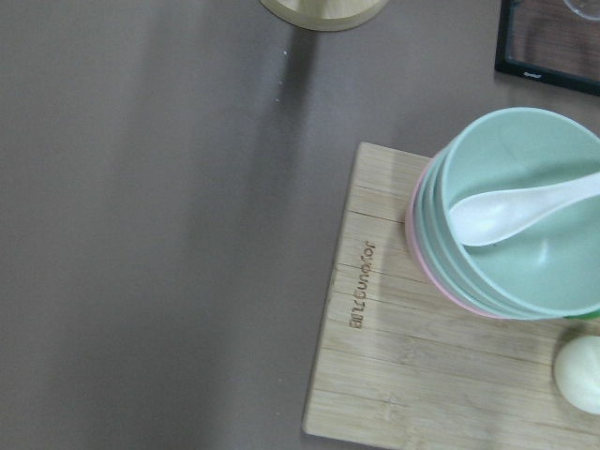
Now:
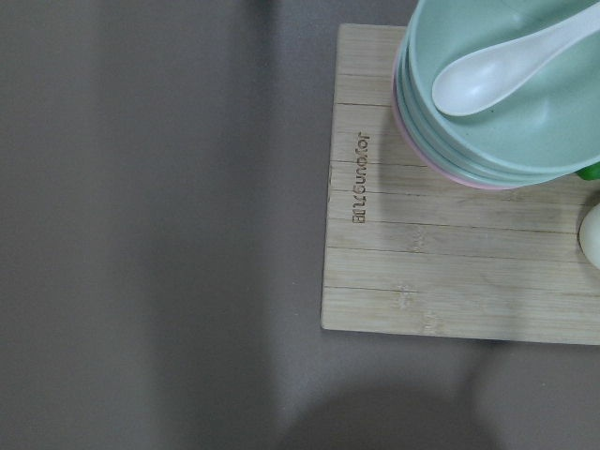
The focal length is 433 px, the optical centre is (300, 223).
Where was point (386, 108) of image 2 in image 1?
[395, 223]
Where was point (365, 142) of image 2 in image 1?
[371, 250]
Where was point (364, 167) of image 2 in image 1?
[367, 274]
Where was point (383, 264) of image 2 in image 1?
[374, 373]
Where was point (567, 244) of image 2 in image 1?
[542, 374]
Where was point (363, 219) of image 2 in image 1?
[359, 325]
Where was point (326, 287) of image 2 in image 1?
[315, 389]
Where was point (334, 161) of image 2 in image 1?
[339, 264]
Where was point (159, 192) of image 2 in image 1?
[161, 267]
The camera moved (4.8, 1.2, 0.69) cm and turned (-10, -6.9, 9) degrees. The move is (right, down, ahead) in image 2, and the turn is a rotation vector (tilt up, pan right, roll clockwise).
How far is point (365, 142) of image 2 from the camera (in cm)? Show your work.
Match in image 1: (371, 250)
Lens distortion: small
With the camera's turn undone = (371, 250) rotated by (10, 6.9, -9) degrees = (424, 158)
Shift in x = 424 - 365 = 59 px
Pixels from centre = 424 - 300 = 124 px
Depth = (focal length * move right - pixels from centre * move ahead) / shift = (433 * 4.8 - 124 * 0.69) / 59 = (2078.4 - 85.56) / 59 = 1992.84 / 59 = 33.8 cm
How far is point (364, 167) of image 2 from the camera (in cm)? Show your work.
Match in image 1: (367, 274)
Lens distortion: small
With the camera's turn undone = (367, 274) rotated by (10, 6.9, -9) degrees = (423, 183)
Shift in x = 423 - 364 = 59 px
Pixels from centre = 423 - 300 = 123 px
Depth = (focal length * move right - pixels from centre * move ahead) / shift = (433 * 4.8 - 123 * 0.69) / 59 = (2078.4 - 84.87) / 59 = 1993.53 / 59 = 33.8 cm
